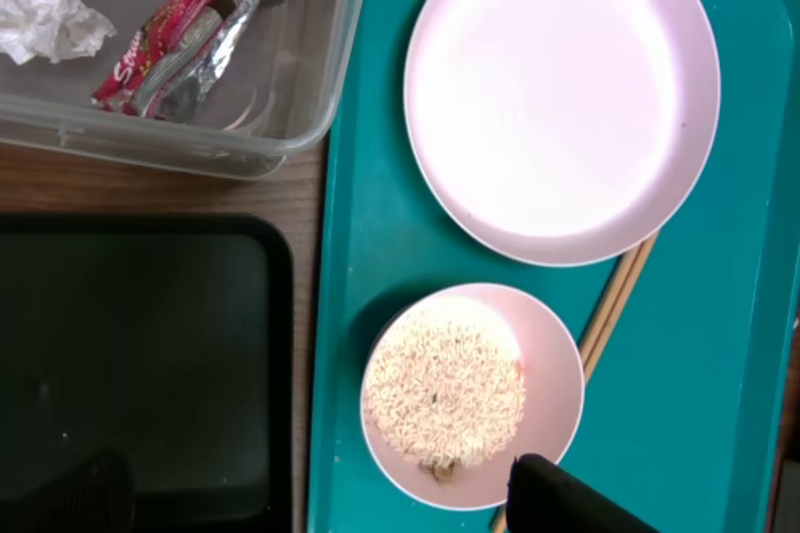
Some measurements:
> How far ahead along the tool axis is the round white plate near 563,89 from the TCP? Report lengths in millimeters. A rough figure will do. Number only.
255
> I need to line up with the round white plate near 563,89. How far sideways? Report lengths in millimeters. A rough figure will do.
right by 140
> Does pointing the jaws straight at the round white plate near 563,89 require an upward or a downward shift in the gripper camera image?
up
